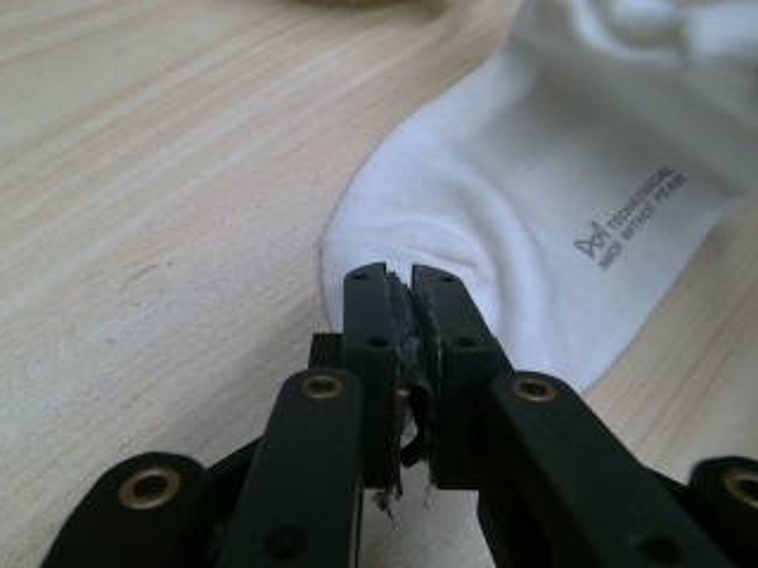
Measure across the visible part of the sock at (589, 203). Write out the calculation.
Real span ~ 7.8 cm
Endpoints: (478, 68), (664, 293)
Span in pixels = sqrt((664 - 478)**2 + (293 - 68)**2) = 292 px
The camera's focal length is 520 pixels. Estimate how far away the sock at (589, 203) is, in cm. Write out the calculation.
Distance from the camera = focal length * real span / span in pixels = 520 * 7.8 / 292 = 13.9 cm
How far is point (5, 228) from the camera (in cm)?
11.3
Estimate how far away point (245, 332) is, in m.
0.111
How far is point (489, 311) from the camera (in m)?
0.106
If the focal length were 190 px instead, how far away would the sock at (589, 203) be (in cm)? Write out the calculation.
Distance from the camera = focal length * real span / span in pixels = 190 * 7.8 / 292 = 5.1 cm
